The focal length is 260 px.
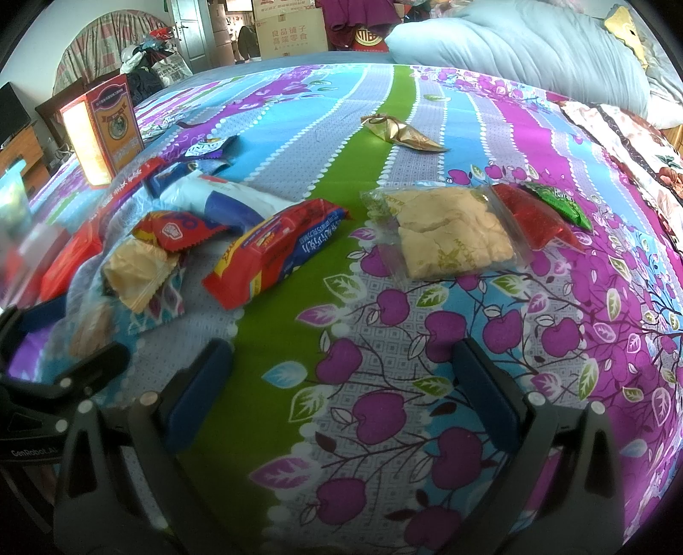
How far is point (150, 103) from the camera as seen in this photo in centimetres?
59.5

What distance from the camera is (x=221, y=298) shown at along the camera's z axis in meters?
0.114

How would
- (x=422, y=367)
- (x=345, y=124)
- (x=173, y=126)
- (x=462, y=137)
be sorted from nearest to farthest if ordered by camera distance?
(x=422, y=367) → (x=462, y=137) → (x=345, y=124) → (x=173, y=126)

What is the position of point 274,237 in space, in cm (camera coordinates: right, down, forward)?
(-2.9, -1.6, 12.2)

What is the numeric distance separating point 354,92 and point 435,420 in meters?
0.427

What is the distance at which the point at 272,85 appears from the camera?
1.377ft

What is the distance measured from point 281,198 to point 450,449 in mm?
173

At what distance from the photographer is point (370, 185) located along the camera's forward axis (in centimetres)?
17.7

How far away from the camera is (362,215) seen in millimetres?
155

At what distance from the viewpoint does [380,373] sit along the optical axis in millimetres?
95

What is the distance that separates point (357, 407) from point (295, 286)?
0.063m

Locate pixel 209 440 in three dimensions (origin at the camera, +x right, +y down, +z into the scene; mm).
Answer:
(-49, 66, 78)

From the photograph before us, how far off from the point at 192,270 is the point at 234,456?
103 millimetres

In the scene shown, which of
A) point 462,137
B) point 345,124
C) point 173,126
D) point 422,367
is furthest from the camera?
point 173,126

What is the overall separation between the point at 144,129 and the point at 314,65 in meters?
0.455

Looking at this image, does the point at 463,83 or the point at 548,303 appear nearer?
the point at 548,303

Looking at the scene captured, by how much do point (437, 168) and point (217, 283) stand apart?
178 millimetres

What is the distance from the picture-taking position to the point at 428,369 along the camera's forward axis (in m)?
0.094

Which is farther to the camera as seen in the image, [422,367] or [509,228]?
[509,228]

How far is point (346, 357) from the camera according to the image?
100mm

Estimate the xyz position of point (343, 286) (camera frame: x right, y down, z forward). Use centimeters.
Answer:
(0.4, 0.7, 12.3)

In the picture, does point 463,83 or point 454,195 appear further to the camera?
point 463,83

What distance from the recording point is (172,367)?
100mm
